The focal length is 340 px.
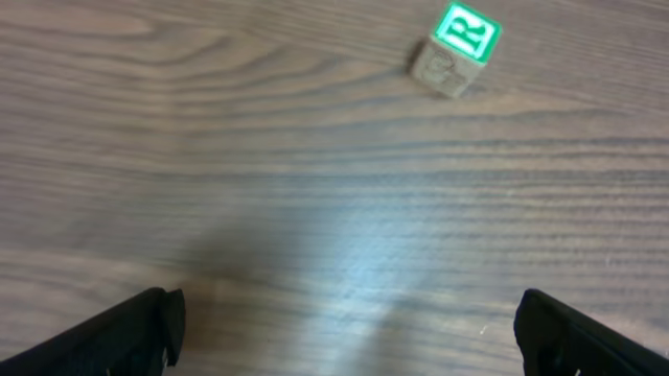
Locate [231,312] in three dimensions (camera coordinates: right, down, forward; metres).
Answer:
(-0.044, 0.052, 0.142)

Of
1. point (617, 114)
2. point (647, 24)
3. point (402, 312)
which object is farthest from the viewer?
point (647, 24)

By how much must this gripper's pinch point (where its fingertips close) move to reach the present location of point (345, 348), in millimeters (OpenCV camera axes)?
(5, 34, 49)

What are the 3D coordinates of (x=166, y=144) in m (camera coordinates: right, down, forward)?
(-0.080, -0.021, 0.159)

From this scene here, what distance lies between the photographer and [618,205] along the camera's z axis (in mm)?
185

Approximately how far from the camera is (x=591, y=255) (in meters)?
0.17

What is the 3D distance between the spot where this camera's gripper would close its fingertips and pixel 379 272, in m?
0.06

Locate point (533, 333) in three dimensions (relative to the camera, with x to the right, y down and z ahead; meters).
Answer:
(0.051, 0.037, 0.087)

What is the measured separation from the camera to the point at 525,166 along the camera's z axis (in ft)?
0.60

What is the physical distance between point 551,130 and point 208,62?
7.62 inches

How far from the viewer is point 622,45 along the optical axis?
0.22 m

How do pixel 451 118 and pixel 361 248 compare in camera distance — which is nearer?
pixel 361 248

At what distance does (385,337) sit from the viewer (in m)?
0.15

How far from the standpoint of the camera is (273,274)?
149 millimetres

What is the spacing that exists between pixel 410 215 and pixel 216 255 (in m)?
0.09

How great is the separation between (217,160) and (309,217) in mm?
51

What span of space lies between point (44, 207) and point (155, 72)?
0.258 feet

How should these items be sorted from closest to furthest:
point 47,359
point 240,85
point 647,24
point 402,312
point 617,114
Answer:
point 47,359 → point 402,312 → point 240,85 → point 617,114 → point 647,24

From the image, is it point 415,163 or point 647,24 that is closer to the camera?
point 415,163

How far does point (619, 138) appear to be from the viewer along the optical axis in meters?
0.20

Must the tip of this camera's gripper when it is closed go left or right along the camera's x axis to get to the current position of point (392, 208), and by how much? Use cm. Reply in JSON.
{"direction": "right", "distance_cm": 2.9}

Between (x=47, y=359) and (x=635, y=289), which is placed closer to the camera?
(x=47, y=359)

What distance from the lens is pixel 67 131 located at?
0.506 feet

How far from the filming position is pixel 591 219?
0.591ft

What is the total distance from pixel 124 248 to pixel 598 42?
299 millimetres

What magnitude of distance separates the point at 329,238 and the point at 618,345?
109mm

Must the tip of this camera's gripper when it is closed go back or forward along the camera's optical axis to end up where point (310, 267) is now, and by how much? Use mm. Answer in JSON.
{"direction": "forward", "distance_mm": 57}
